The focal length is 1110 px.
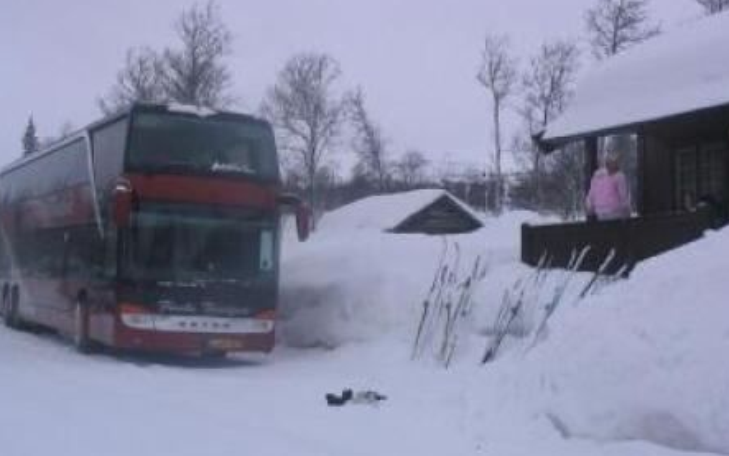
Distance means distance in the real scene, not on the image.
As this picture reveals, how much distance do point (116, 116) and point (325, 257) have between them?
19.6 feet

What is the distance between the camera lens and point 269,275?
1961 centimetres

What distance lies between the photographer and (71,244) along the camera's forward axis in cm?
2174

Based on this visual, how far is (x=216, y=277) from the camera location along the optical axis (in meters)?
19.2

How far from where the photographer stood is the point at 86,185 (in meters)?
20.9

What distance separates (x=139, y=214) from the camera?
1866 cm

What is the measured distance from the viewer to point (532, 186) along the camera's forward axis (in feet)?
187

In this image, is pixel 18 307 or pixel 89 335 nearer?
pixel 89 335

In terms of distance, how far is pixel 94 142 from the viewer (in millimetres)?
20791

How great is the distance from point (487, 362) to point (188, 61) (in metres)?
43.1

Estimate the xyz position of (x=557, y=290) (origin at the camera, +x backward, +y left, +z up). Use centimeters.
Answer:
(-1581, -275, -89)

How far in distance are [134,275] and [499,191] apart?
49.1 metres

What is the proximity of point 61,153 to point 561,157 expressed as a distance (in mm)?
30347

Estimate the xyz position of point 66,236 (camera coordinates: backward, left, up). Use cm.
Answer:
(-2221, 594, -16)

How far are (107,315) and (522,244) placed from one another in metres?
7.28

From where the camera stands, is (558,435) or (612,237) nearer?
(558,435)

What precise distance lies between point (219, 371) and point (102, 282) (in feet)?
9.10

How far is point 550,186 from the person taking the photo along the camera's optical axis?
52051 mm

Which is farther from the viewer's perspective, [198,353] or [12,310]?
[12,310]

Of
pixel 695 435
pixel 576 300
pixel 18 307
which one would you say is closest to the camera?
pixel 695 435

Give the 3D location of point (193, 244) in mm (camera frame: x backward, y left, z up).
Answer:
(-19048, 2928, -281)

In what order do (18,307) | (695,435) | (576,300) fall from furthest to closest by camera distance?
1. (18,307)
2. (576,300)
3. (695,435)

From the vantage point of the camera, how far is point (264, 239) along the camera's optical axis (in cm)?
1959
